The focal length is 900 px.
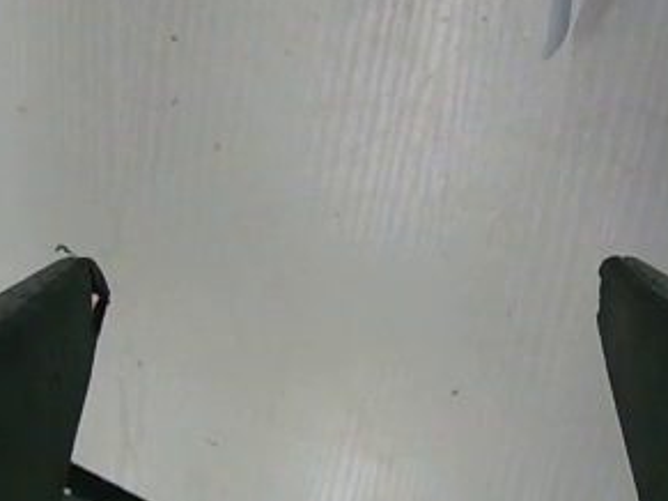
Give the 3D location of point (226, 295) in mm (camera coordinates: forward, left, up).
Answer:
(311, 37, -15)

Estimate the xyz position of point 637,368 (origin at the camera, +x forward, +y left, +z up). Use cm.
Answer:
(13.1, -4.4, -1.7)

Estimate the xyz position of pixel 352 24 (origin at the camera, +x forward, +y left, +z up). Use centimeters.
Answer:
(25.1, -0.5, 6.4)

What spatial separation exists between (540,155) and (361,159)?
0.054m

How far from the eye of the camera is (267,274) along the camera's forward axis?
0.300 m

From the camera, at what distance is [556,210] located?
244 mm

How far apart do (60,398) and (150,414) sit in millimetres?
224

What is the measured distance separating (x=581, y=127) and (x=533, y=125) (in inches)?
0.51

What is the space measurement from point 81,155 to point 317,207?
0.095m

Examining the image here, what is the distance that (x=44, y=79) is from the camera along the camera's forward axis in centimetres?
31.3

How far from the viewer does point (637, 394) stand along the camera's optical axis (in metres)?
0.132

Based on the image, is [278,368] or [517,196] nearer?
[517,196]

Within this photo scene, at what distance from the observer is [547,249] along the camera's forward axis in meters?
0.249

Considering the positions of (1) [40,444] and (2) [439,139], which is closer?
(1) [40,444]

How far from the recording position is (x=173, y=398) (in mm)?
343

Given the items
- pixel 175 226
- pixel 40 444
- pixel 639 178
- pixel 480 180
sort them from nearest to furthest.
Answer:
pixel 40 444
pixel 639 178
pixel 480 180
pixel 175 226

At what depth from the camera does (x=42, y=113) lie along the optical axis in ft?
1.050

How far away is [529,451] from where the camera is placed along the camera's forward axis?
27.8cm

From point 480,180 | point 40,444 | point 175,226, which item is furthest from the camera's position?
point 175,226

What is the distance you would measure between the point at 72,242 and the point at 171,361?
5.8 centimetres

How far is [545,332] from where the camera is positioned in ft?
0.851

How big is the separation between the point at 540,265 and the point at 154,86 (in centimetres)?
13.6
